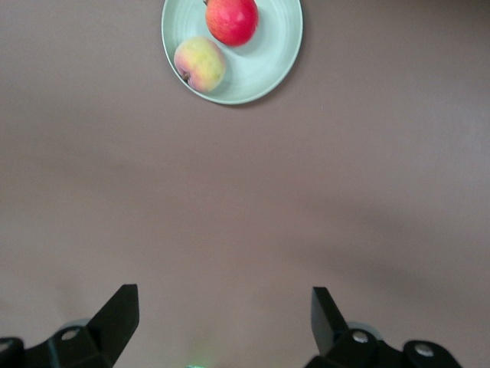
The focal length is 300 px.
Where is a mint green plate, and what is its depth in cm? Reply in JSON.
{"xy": [257, 65], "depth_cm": 49.0}
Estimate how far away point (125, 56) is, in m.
0.519
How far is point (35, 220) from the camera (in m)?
0.621
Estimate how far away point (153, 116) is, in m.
0.537
